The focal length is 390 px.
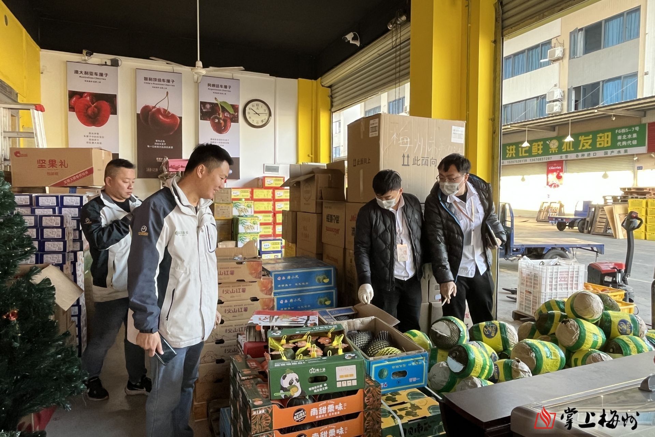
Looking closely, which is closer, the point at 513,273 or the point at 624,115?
the point at 513,273

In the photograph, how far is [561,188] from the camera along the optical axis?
524 inches

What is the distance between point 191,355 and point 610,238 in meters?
12.4

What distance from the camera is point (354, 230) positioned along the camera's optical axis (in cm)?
276

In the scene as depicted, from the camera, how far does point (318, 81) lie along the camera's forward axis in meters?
7.78

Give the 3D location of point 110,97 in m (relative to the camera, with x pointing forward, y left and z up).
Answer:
(6.50, 3.62, 2.02)

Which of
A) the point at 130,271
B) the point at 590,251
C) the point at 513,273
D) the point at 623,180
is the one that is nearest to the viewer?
the point at 130,271

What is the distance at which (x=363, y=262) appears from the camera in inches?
91.8

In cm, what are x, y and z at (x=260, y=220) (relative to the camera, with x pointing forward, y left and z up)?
(693, 119, -4)

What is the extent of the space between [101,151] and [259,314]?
2.64 metres

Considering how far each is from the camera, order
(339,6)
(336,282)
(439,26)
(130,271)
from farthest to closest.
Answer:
(339,6)
(439,26)
(336,282)
(130,271)

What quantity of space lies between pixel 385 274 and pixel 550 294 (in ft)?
8.55

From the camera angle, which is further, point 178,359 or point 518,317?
point 518,317

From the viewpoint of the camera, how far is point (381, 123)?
256cm

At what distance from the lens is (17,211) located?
1654 millimetres

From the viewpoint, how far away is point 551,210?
13984 mm

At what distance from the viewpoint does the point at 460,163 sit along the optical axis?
91.7 inches

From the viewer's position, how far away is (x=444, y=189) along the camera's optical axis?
2.39 m

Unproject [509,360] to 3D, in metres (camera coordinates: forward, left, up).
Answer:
(1.48, -0.69, -0.54)

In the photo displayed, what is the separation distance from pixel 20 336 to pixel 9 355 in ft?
0.27

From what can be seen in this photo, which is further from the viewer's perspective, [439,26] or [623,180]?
[623,180]

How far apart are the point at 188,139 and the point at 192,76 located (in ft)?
3.71

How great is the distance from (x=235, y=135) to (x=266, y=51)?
1728 mm
